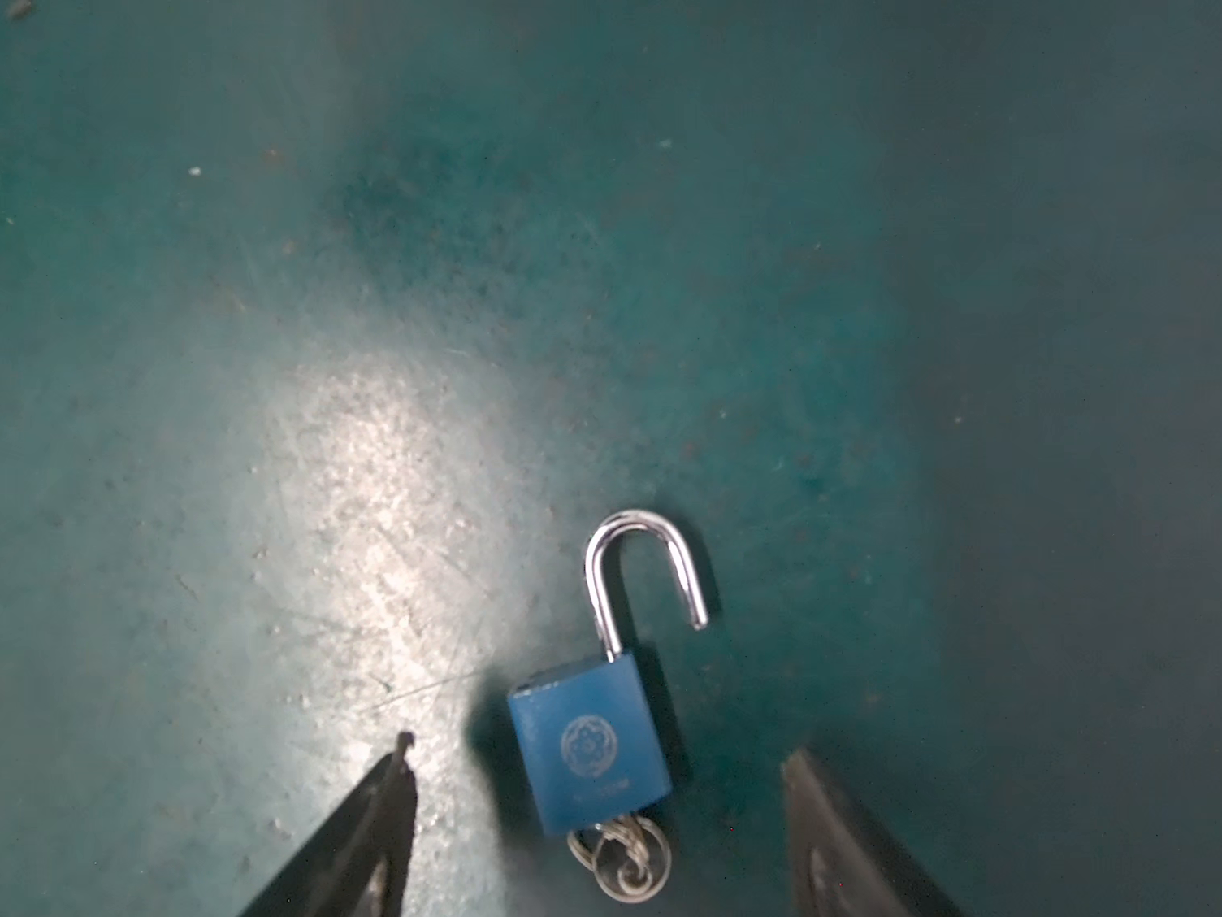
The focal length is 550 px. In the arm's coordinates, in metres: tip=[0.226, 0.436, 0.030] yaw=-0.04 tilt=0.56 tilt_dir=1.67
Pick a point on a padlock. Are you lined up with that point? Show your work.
Padlock: pixel (587, 753)
Where the gripper would land: (595, 774)
Gap right in the picture ≈ -0.001 m
Gap up in the picture ≈ 0.003 m
Picture right, in the arm's axes = (cos(yaw), sin(yaw)) = (cos(-0.04), sin(-0.04)) = (0.999, -0.040)
Picture up, in the arm's axes = (-sin(yaw), cos(yaw)) = (0.040, 0.999)
Move = gap right × picture right + gap up × picture up = -0.001 × (0.999, -0.040) + 0.003 × (0.040, 0.999) = (-0.001, 0.003) m
Goal = tip + move = (0.226, 0.436) + (-0.001, 0.003) = (0.225, 0.439) m
Length of the move = √((-0.001)² + 0.003²) = 0.003 m
Lined up (within 0.02 m)? 0.003 < 0.02, so yes
